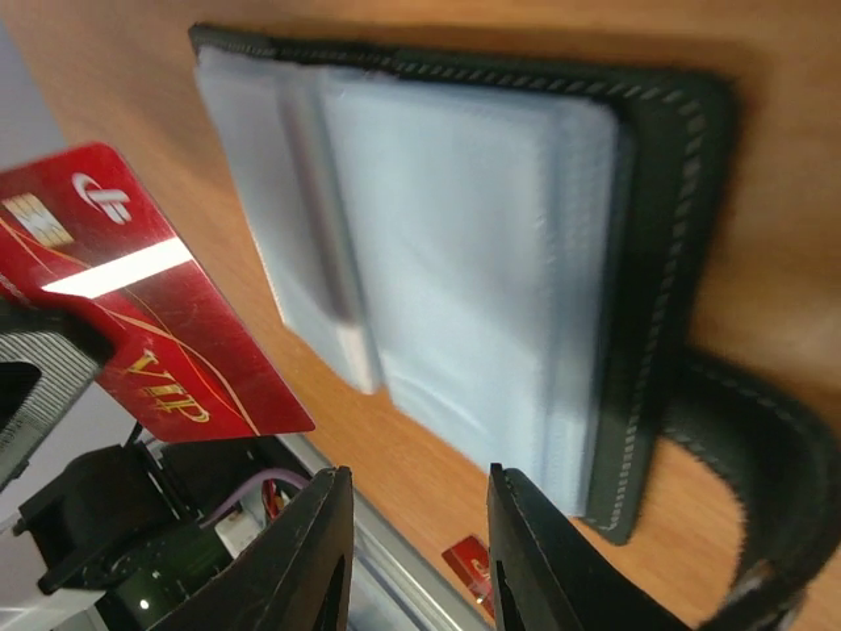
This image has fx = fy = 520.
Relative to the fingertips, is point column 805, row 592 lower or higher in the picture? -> lower
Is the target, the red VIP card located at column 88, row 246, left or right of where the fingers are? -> left
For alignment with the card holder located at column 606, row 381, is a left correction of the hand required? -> nope
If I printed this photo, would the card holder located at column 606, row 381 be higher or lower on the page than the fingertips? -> higher
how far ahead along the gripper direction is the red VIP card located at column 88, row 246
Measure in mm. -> 27mm
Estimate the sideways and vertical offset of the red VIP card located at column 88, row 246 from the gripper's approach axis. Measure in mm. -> 67mm left, then 39mm up
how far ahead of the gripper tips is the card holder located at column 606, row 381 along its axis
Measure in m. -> 0.007m
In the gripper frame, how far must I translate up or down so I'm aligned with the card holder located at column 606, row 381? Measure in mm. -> 20mm up
